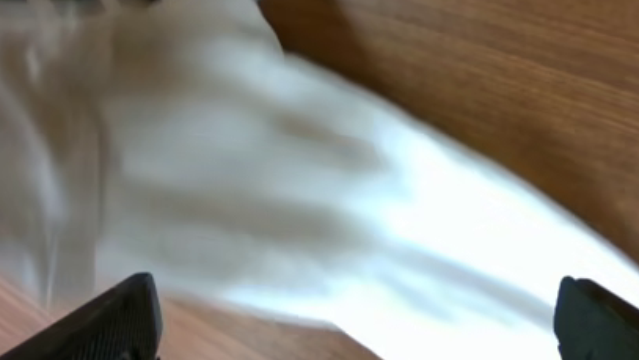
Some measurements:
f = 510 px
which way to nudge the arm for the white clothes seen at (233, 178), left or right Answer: Left, no doubt.
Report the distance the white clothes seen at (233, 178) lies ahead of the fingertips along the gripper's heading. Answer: Approximately 18 cm.
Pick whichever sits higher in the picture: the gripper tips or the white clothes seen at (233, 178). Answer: In the picture, the white clothes seen at (233, 178) appears higher than the gripper tips.
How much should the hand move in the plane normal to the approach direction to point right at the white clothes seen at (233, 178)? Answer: It's 8 cm left and 9 cm down.
